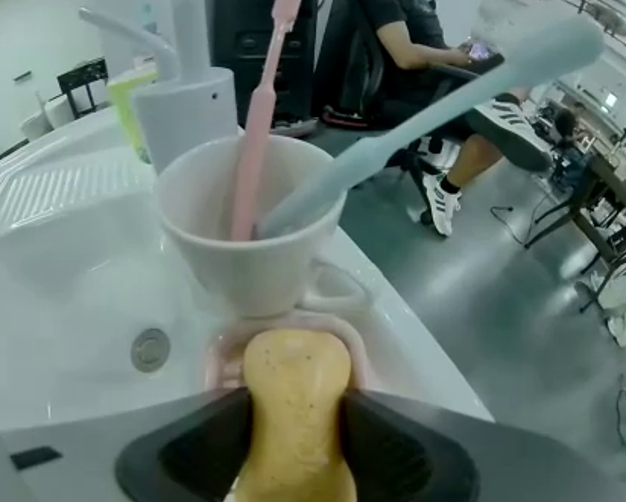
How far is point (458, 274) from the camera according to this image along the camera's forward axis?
36.06 inches

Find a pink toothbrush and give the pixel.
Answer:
(260, 113)

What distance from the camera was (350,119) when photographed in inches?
62.38

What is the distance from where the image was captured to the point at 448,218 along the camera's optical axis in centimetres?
96.0

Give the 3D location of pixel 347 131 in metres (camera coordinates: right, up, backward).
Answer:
(0.247, 0.860, -1.582)

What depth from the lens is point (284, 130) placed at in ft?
4.134

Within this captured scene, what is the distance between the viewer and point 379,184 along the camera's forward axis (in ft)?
3.931

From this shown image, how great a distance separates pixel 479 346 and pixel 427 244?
484 mm

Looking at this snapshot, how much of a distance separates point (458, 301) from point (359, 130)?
1390 mm

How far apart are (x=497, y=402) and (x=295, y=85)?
5.642 ft

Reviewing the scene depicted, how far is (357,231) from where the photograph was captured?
3.217ft

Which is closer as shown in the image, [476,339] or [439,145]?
[476,339]

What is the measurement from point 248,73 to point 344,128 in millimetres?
833

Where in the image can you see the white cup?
(239,273)

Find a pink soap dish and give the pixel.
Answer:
(213,359)

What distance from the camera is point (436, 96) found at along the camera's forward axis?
27.35 inches

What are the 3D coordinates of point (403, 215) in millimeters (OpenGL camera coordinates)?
(438, 179, -1086)

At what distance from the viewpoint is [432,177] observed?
3.222 feet

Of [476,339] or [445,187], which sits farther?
[445,187]
